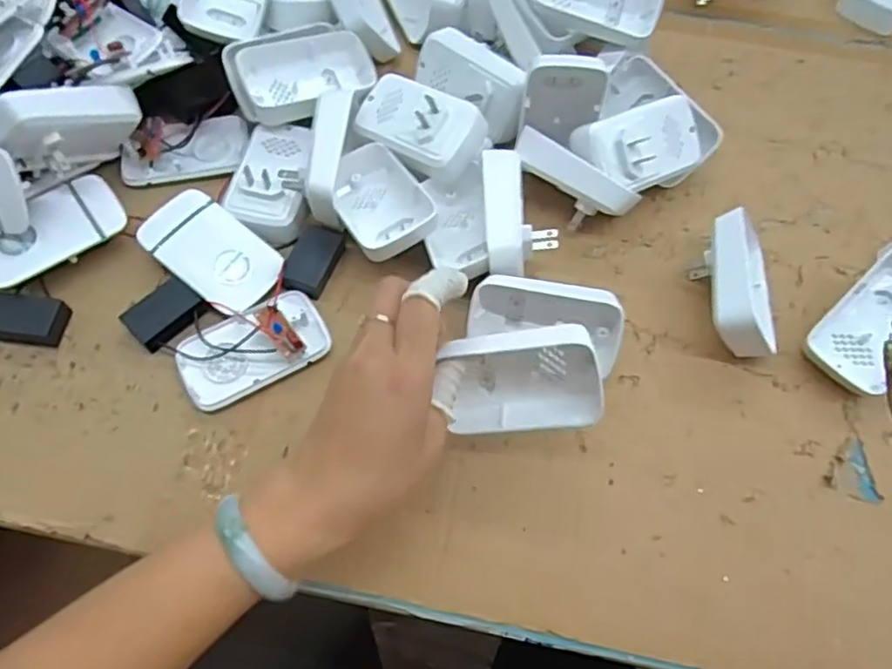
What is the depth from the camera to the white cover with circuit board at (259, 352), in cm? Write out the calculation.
Edge pixels: (182, 384), (320, 315)
Physical span parallel to the image plane ≈ 10.3 cm
Span in the image = sqrt((320 - 182)^2 + (384 - 315)^2) = 154 px
Focal length ≈ 650 px
Distance from the camera = focal length * physical span / span in the image = 650 * 10.3 / 154 = 43.5 cm
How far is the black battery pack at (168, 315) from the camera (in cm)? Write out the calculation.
Edge pixels: (134, 338), (193, 290)
Physical span parallel to the image plane ≈ 5.1 cm
Span in the image = sqrt((193 - 134)^2 + (338 - 290)^2) = 76 px
Distance from the camera = focal length * physical span / span in the image = 650 * 5.1 / 76 = 43.6 cm
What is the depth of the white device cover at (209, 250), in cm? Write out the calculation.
Edge pixels: (158, 209), (264, 295)
Physical span parallel to the image plane ≈ 9.6 cm
Span in the image = sqrt((264 - 158)^2 + (295 - 209)^2) = 136 px
Distance from the camera = focal length * physical span / span in the image = 650 * 9.6 / 136 = 45.9 cm
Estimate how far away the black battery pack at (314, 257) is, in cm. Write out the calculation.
Edge pixels: (328, 227), (296, 290)
Physical span parallel to the image plane ≈ 5.0 cm
Span in the image = sqrt((328 - 296)^2 + (290 - 227)^2) = 71 px
Distance from the camera = focal length * physical span / span in the image = 650 * 5.0 / 71 = 45.8 cm
